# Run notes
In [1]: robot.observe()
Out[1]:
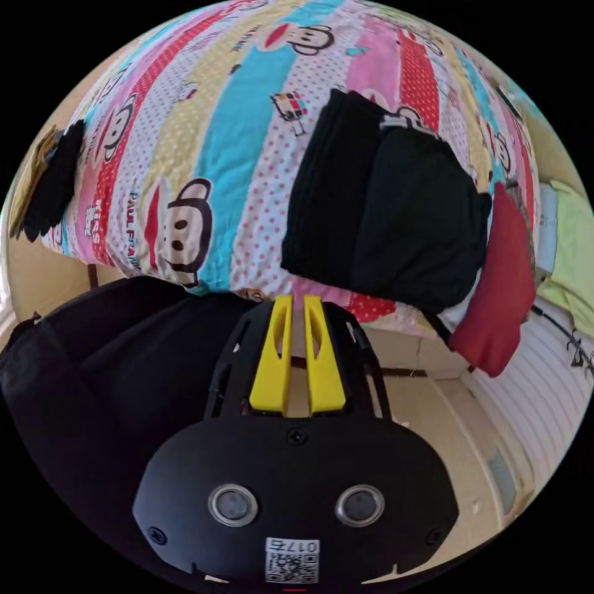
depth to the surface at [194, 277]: 258mm.
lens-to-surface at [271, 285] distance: 248mm.
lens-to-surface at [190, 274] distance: 256mm.
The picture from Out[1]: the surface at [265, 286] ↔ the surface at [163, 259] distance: 201mm.
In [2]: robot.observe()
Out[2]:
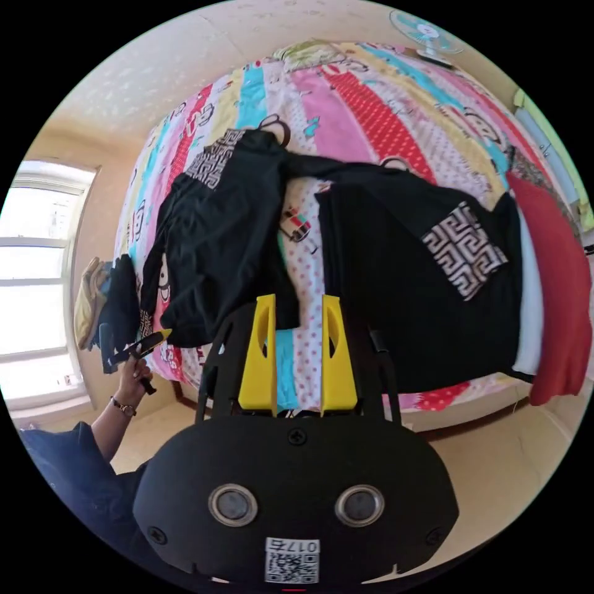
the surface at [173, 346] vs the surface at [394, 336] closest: The surface at [394, 336].
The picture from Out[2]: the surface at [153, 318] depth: 403mm.
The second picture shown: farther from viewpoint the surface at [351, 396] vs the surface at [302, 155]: The surface at [302, 155].
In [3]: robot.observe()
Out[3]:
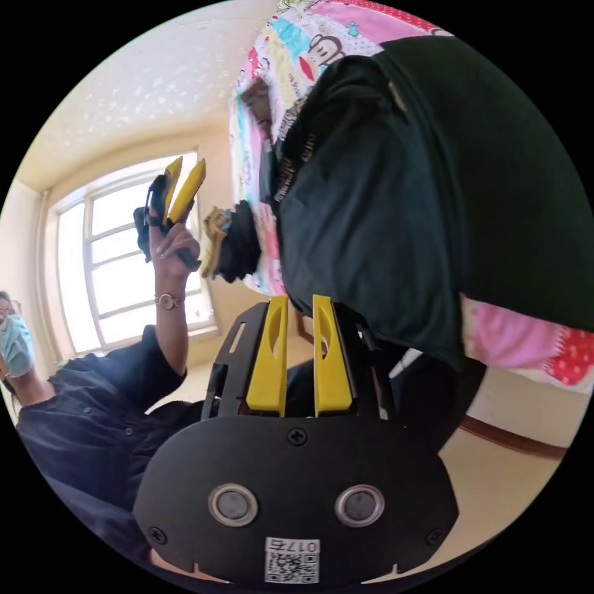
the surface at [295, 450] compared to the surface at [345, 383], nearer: The surface at [295, 450].
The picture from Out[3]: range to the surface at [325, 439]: 43mm.
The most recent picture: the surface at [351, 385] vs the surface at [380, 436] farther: The surface at [351, 385].
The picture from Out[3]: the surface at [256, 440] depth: 43mm.
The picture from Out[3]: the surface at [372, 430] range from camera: 44mm.
